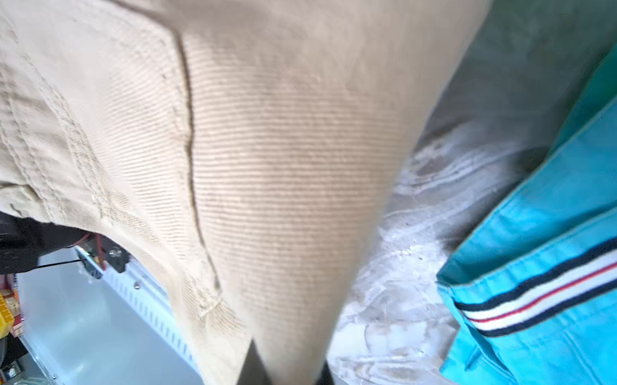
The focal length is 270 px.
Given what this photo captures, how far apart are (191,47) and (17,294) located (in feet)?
2.977

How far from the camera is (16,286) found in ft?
1.987

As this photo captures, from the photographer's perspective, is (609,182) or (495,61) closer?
(609,182)

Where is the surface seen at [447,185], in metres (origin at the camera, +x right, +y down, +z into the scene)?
(0.086, -0.004, 0.179)

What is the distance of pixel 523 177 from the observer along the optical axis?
163mm

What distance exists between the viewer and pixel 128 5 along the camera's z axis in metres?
0.067

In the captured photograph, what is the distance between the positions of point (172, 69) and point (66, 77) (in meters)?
0.079

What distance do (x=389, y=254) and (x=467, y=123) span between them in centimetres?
9.4

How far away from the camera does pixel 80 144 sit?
0.131 m

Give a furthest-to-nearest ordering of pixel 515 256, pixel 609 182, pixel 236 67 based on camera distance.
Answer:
pixel 515 256 > pixel 609 182 > pixel 236 67

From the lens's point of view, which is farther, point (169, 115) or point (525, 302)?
point (525, 302)

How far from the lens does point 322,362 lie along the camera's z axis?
0.241 ft

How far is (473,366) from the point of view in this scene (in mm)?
176

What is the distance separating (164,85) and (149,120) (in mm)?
14

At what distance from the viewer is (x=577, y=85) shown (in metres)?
0.145

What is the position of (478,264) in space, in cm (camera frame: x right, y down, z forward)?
(9.2, 3.6, 16.1)

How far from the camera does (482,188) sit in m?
0.172

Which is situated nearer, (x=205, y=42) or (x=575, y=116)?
(x=205, y=42)

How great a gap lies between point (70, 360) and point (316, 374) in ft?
2.404

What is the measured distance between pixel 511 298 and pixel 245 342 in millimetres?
129

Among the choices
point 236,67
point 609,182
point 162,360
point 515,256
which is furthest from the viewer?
point 162,360

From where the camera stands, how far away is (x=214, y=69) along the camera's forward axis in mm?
58

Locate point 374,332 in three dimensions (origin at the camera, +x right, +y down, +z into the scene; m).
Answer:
(0.050, 0.101, 0.224)
